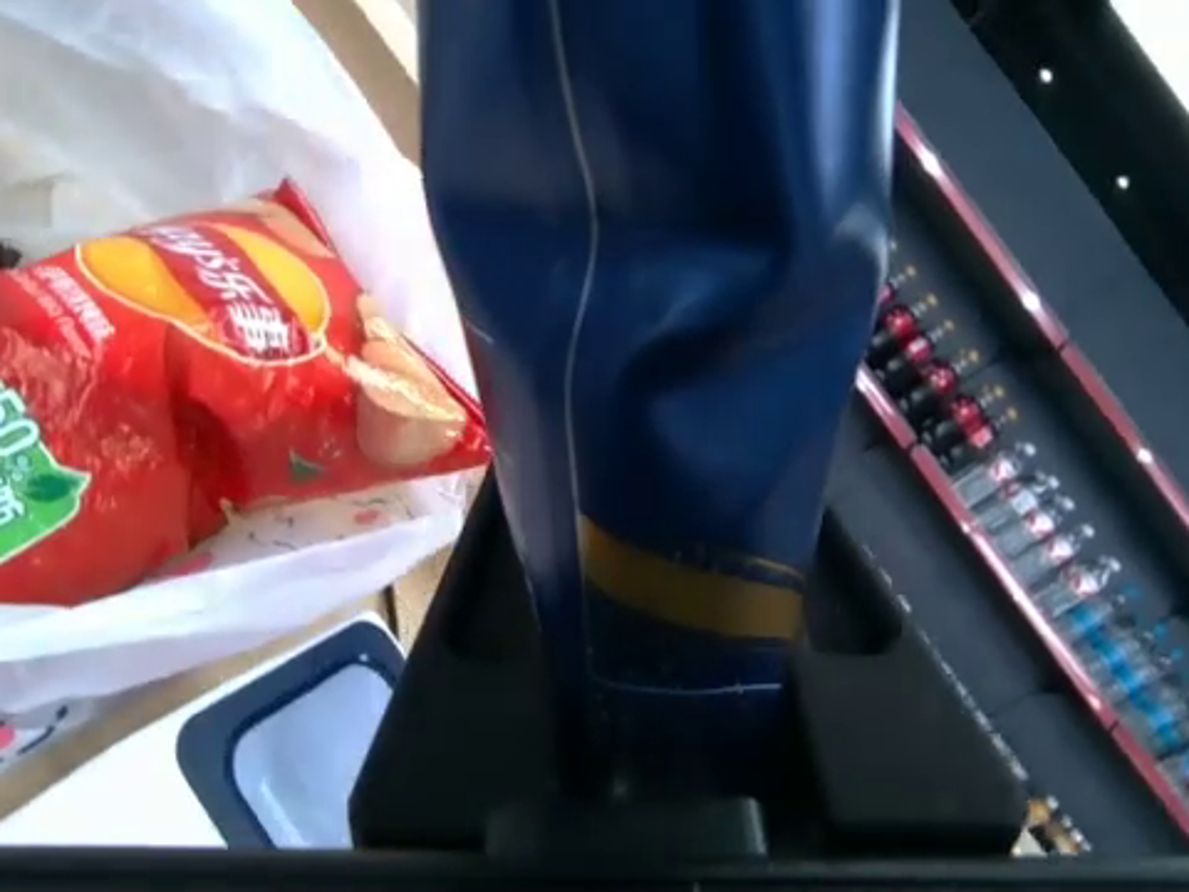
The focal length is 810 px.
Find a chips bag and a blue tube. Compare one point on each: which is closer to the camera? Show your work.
Chips bag: pixel (174, 382), depth ≈ 23.8 cm
Blue tube: pixel (660, 132), depth ≈ 4.6 cm
Compare the depths: 4.6 < 23.8
Closer: blue tube
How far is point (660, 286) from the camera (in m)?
0.050
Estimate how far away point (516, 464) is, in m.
0.063
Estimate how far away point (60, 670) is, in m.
0.204
